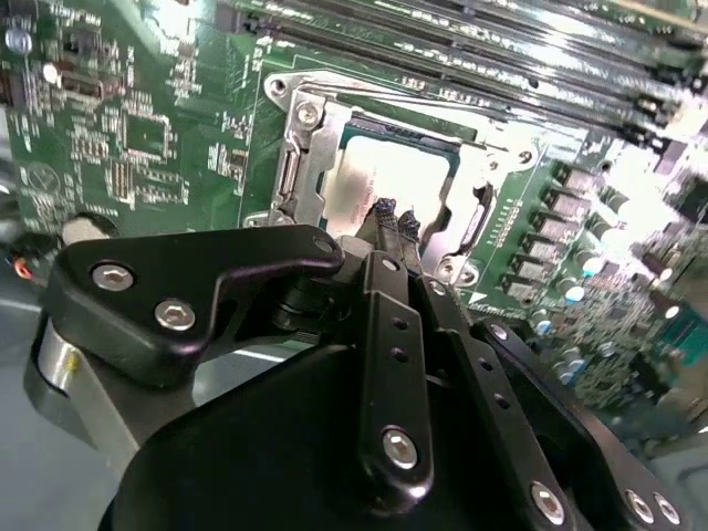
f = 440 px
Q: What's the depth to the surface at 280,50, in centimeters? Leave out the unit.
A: 14.7
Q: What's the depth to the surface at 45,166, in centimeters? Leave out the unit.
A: 17.1
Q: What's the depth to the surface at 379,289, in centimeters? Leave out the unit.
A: 10.5
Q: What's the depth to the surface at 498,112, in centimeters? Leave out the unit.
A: 15.5
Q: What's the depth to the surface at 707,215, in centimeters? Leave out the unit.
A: 16.6
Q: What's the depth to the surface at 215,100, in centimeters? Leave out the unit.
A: 15.6
